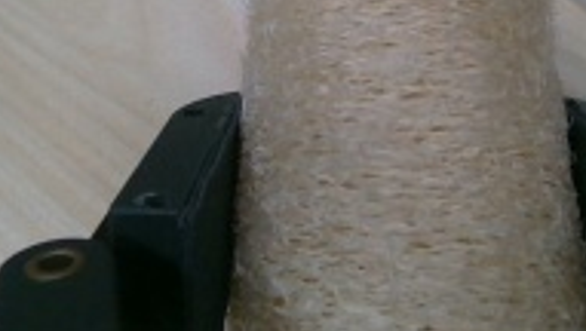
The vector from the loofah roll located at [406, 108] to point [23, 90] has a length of 0.117 m.
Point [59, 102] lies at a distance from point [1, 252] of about 0.035 m.
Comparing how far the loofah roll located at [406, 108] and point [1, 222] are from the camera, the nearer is the loofah roll located at [406, 108].
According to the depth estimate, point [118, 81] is 0.155 m from the camera.
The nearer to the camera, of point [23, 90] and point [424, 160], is point [424, 160].
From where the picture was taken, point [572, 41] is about 0.153 m away.
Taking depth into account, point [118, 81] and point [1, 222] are 0.039 m apart.
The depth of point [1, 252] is 0.145 m.
